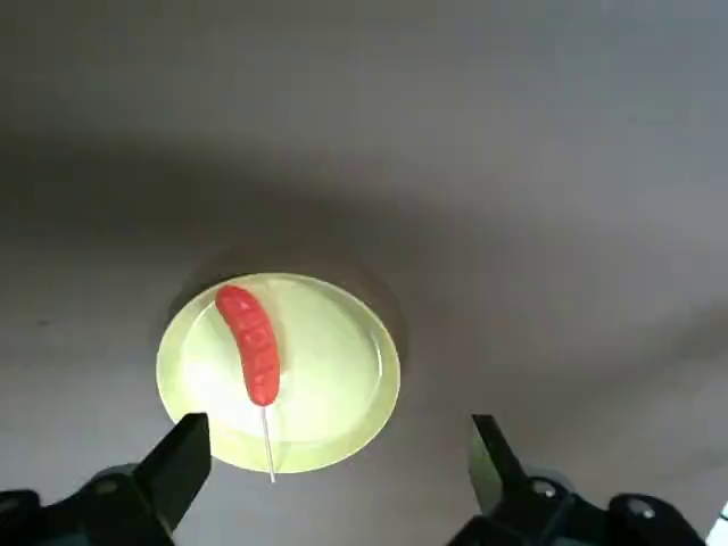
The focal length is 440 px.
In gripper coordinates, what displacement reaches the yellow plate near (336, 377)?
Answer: 20 millimetres to the left / 57 millimetres down / 205 millimetres forward
